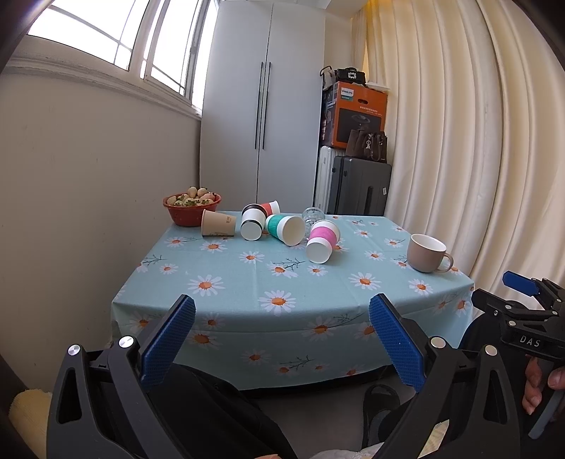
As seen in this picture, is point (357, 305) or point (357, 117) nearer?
point (357, 305)

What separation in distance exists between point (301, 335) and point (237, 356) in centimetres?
12.3

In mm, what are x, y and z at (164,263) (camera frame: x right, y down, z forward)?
(-250, 57, 408)

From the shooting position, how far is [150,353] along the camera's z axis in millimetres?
61

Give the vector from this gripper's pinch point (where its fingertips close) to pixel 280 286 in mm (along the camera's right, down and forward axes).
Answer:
(-6, 54, 250)

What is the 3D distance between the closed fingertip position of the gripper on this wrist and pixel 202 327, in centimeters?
24.3

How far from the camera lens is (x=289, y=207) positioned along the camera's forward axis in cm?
193.6

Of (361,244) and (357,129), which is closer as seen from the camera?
(361,244)

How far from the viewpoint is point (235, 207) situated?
187.3 centimetres

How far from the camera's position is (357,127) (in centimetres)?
144.6

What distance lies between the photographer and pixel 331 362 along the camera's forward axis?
39.0 cm

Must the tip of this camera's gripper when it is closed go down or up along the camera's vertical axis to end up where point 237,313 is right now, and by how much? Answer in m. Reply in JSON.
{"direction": "down", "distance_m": 0.082}

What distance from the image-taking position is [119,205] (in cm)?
64.5

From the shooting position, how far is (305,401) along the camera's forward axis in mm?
512

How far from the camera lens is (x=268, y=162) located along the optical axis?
1.753m

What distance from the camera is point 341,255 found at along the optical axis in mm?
506

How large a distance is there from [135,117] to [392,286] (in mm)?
1043

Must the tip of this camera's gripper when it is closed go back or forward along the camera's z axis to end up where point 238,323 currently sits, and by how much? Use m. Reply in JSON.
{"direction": "forward", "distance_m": 0.179}

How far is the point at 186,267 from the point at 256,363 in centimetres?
22.9

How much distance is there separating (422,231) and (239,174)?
145.7 cm

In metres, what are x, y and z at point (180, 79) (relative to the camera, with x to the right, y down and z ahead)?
(-0.719, -1.094, 1.105)

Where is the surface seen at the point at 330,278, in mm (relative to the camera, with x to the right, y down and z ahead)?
(91, 82, 414)

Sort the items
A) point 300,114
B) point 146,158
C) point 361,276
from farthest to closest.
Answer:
point 300,114 → point 146,158 → point 361,276

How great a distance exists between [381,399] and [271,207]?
0.663 m

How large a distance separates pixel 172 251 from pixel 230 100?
1.557 metres

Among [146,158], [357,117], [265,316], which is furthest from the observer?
[357,117]
